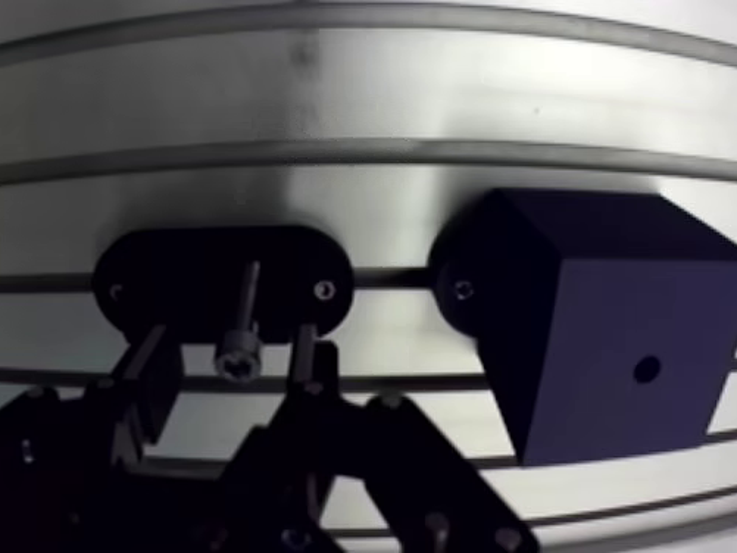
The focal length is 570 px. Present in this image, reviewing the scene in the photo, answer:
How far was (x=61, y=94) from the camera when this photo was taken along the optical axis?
18.4 cm

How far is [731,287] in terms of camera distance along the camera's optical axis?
0.493 ft

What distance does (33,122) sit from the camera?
18.8 cm

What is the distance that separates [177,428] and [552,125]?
0.21 meters

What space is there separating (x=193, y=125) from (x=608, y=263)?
0.15m

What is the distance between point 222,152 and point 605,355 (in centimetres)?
15.2

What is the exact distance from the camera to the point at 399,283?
9.02 inches

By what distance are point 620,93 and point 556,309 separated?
0.10 m

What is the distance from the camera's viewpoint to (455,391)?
0.807 feet

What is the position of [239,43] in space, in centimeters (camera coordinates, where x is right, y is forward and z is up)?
(-4.5, 18.3, 8.2)

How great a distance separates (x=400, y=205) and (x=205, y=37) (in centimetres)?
9.5

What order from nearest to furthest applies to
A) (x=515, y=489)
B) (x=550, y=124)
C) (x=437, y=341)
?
(x=550, y=124), (x=437, y=341), (x=515, y=489)

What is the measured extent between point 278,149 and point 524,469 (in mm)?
195

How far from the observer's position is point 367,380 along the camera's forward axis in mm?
248

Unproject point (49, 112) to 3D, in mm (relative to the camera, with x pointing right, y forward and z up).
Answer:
(-123, 187, 65)

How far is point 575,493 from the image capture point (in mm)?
277

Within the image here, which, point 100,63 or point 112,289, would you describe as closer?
point 100,63

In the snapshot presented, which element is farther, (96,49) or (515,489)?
(515,489)

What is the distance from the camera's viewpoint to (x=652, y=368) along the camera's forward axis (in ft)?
0.54

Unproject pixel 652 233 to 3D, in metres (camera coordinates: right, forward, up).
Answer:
(0.092, 0.166, 0.014)

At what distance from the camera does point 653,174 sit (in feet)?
0.69

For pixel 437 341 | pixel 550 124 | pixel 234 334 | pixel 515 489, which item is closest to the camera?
pixel 234 334

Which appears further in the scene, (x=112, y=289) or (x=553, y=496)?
(x=553, y=496)
